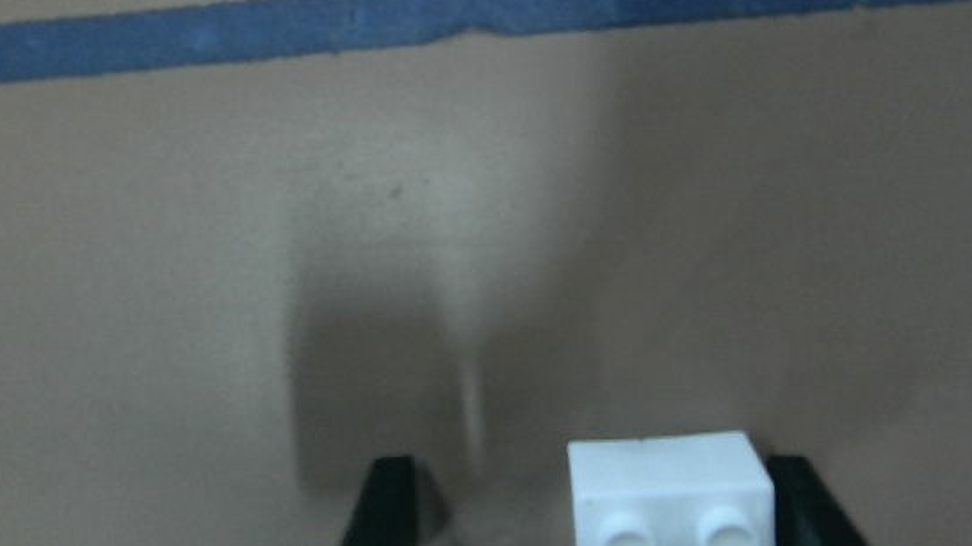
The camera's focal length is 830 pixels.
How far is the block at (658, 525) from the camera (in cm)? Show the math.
Real size ≈ 3.2 cm
Edges: (576, 528), (773, 522)
Size in the image = sqrt((773 - 576)^2 + (528 - 522)^2) = 197 px
Distance = focal length * real size / size in the image = 830 * 3.2 / 197 = 13.5 cm
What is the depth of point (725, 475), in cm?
13.6
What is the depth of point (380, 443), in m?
0.154
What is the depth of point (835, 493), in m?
0.155
